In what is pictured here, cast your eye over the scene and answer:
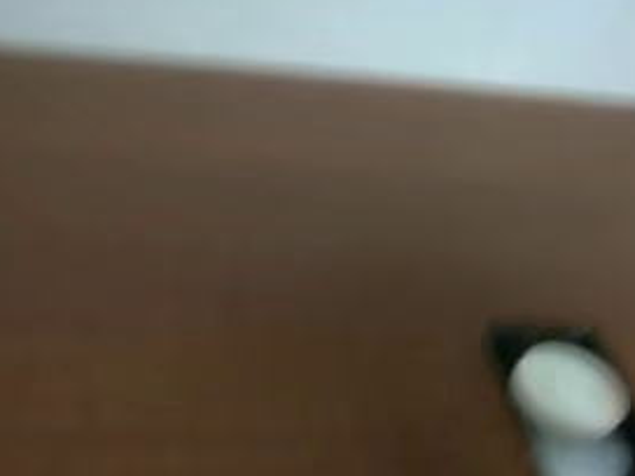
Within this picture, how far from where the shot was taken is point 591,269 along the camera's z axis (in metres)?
0.496

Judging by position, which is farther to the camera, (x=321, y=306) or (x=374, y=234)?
(x=374, y=234)

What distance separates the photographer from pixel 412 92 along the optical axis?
66.1 cm

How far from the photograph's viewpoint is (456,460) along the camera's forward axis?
0.358 metres

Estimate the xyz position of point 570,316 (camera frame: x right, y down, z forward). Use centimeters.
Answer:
(15.0, 4.6, 45.5)

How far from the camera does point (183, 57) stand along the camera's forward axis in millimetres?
633

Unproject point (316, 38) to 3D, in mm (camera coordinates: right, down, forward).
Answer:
(-1, -170, 638)

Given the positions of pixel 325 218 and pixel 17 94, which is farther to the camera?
pixel 17 94

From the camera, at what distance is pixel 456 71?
2.211 feet

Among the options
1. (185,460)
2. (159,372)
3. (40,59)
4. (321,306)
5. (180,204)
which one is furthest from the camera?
(40,59)

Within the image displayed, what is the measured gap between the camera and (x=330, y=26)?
2.079ft

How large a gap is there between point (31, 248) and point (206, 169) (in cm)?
13.6

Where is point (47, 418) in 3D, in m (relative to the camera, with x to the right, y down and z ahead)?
(-0.120, 0.080, 0.338)

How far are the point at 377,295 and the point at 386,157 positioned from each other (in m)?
0.157

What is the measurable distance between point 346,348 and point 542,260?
16.6 centimetres

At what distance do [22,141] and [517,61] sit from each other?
42.5 centimetres

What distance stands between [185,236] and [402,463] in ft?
0.612

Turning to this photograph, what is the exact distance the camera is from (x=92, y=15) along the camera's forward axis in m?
0.601

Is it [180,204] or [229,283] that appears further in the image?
[180,204]

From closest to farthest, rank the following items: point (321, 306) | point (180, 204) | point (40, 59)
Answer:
1. point (321, 306)
2. point (180, 204)
3. point (40, 59)

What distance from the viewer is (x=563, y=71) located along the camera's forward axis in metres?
0.688

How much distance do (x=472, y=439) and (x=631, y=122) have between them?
42.9 centimetres

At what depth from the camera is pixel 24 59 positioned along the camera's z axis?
59.3 centimetres
